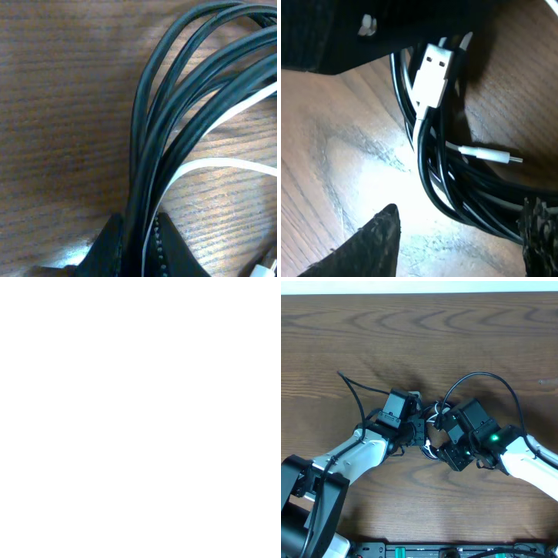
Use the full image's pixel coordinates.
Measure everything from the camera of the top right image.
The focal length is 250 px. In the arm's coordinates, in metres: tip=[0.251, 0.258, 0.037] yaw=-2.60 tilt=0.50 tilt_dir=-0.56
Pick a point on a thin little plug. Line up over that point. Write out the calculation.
Thin little plug: pixel (497, 157)
Where the gripper would land: (470, 206)
Offset right in the picture ≈ 0.013 m
Offset up in the picture ≈ 0.025 m
Picture right, in the arm's axes = (cos(yaw), sin(yaw)) = (cos(-2.60), sin(-2.60)) = (-0.857, -0.516)
Picture up, in the arm's axes = (-sin(yaw), cos(yaw)) = (0.516, -0.857)
Move = offset right × picture right + offset up × picture up = 0.013 × (-0.857, -0.516) + 0.025 × (0.516, -0.857) = (0.002, -0.028) m
Target = tip + move = (0.251, 0.258) + (0.002, -0.028) = (0.253, 0.230) m
Distance to move = √(0.002² + (-0.028)²) = 0.028 m
Lined up to begin with (within 0.02 m)? 0.028 ≥ 0.02, so no
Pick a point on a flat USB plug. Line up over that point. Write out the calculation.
Flat USB plug: pixel (434, 69)
Where the gripper would land: (470, 206)
Offset right in the picture ≈ -0.013 m
Offset up in the picture ≈ 0.066 m
Picture right, in the arm's axes = (cos(yaw), sin(yaw)) = (cos(-2.60), sin(-2.60)) = (-0.857, -0.516)
Picture up, in the arm's axes = (-sin(yaw), cos(yaw)) = (0.516, -0.857)
Move = offset right × picture right + offset up × picture up = -0.013 × (-0.857, -0.516) + 0.066 × (0.516, -0.857) = (0.045, -0.050) m
Target = tip + move = (0.251, 0.258) + (0.045, -0.050) = (0.296, 0.208) m
Distance to move = √(0.045² + (-0.050)²) = 0.067 m
Lined up to begin with (within 0.02 m)? 0.067 ≥ 0.02, so no
